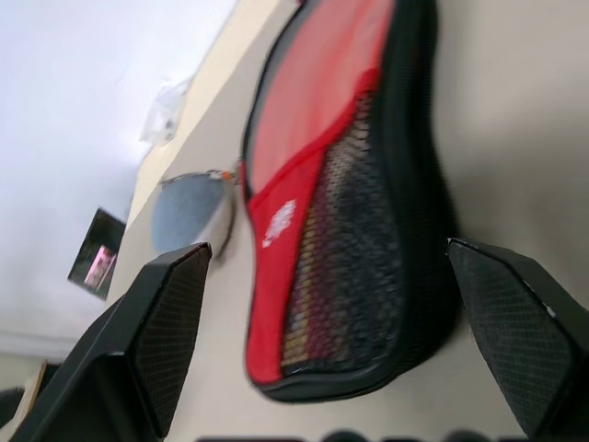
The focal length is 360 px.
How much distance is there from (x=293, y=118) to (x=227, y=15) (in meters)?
0.456

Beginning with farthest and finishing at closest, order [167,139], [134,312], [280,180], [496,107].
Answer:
1. [167,139]
2. [280,180]
3. [496,107]
4. [134,312]

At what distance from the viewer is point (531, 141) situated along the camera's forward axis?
0.124 m

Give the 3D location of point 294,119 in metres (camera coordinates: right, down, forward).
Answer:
(0.003, -0.066, 0.236)

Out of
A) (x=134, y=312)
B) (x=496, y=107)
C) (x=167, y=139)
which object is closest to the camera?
(x=134, y=312)

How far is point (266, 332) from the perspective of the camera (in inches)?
7.36

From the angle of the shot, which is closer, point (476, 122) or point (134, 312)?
point (134, 312)

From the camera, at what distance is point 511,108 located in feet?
0.437

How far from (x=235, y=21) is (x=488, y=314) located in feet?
1.722

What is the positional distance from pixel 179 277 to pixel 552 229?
108 mm

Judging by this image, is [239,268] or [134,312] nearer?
[134,312]

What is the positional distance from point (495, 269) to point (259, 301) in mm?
142

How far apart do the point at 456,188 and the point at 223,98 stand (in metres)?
0.373

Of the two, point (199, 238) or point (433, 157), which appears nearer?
point (433, 157)

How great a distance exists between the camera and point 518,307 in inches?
2.84

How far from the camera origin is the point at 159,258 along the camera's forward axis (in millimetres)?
87

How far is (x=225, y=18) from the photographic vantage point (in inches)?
23.40

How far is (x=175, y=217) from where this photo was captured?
29.1cm

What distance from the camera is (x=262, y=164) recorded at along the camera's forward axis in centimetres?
25.8

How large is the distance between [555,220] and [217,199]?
233mm

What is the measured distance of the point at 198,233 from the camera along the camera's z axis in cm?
28.6

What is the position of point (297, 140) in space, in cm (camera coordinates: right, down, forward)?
(0.5, -4.9, 22.0)

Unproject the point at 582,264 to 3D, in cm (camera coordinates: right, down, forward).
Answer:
(8.3, 1.2, 10.1)
